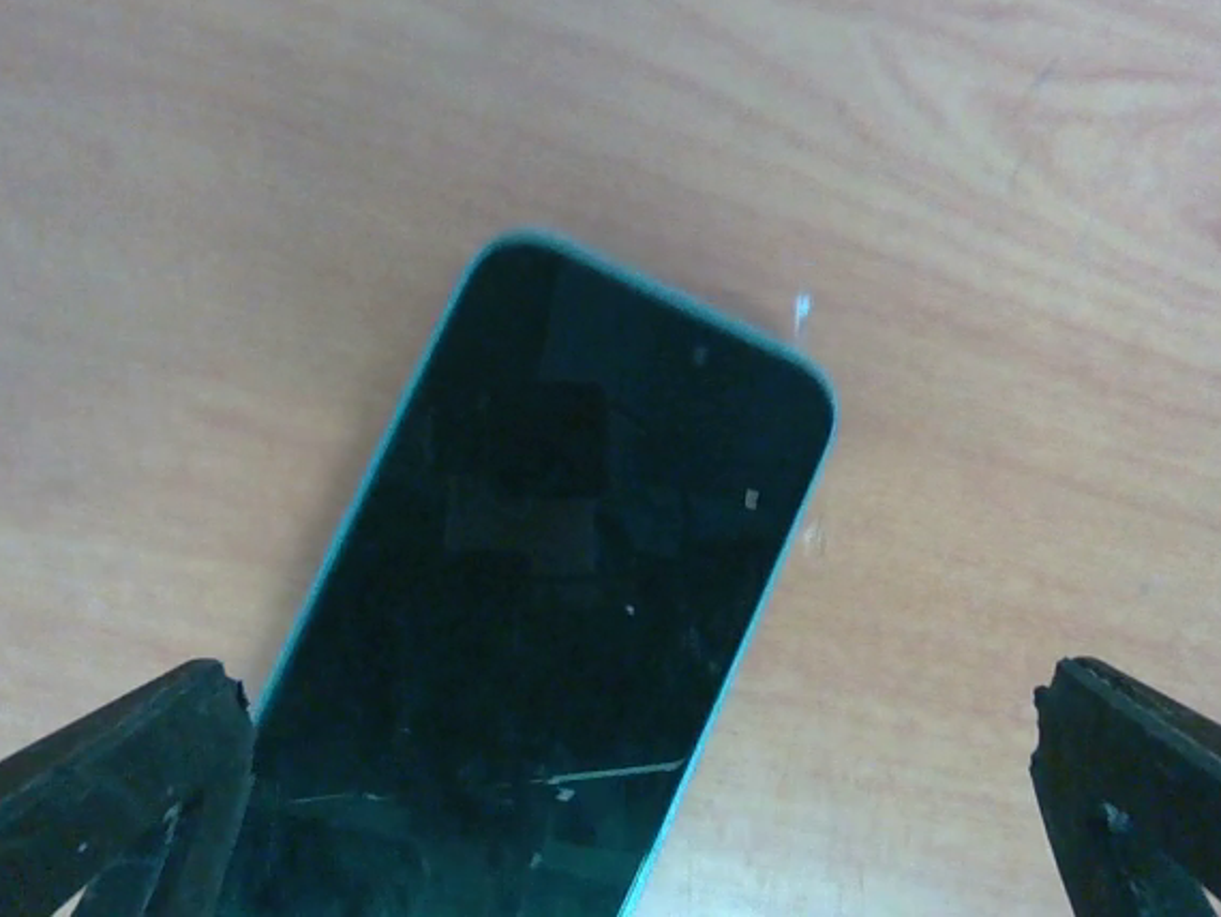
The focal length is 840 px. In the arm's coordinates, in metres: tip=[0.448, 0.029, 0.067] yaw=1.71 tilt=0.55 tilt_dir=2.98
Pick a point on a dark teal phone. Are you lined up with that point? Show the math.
Dark teal phone: pixel (487, 712)
Going straight down, the gripper lands at: (588, 636)
Offset right in the image ≈ -0.017 m
Offset up in the image ≈ -0.013 m
Image right, in the arm's axes = (cos(yaw), sin(yaw)) = (cos(1.71), sin(1.71)) = (-0.139, 0.990)
Image up, in the arm's axes = (-sin(yaw), cos(yaw)) = (-0.990, -0.139)
Move = offset right × image right + offset up × image up = -0.017 × (-0.139, 0.990) + (-0.013) × (-0.990, -0.139) = (0.015, -0.015) m
Goal = tip + move = (0.448, 0.029) + (0.015, -0.015) = (0.463, 0.014) m
Distance to move = √(0.015² + (-0.015)²) = 0.021 m
Lined up (within 0.02 m)? 0.021 ≥ 0.02, so no
